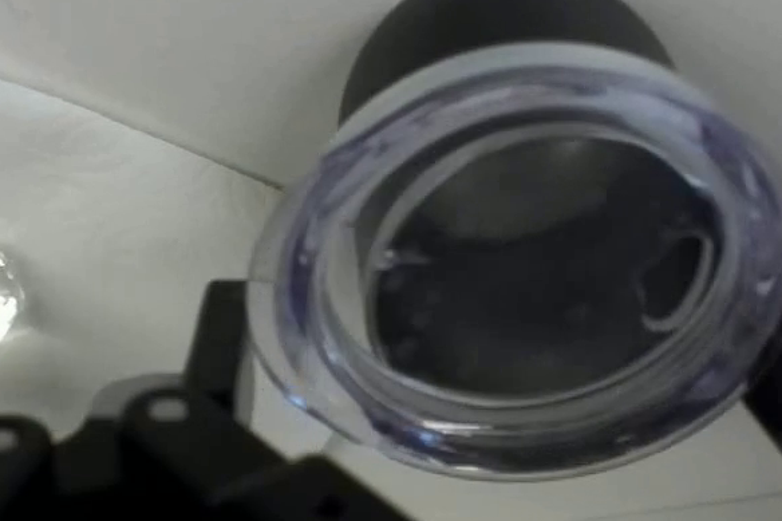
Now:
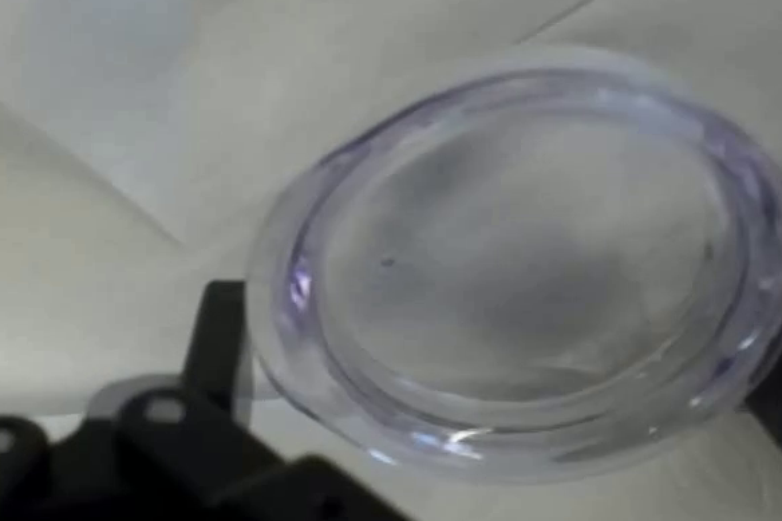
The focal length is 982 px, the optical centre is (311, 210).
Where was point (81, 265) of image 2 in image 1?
out of view
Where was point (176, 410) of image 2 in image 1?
on the gripper
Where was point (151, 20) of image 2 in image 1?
out of view
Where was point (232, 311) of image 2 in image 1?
on the gripper
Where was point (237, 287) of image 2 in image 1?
on the gripper
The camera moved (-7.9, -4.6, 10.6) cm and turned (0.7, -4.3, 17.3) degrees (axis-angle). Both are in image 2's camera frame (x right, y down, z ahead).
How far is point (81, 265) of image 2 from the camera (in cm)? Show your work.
In image 1: out of view, so can't triangulate
Depth by eye ≈ 18.2 cm
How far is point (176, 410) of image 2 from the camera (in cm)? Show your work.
In image 1: it moves with the camera, so can't triangulate
Depth by eye ≈ 11.6 cm
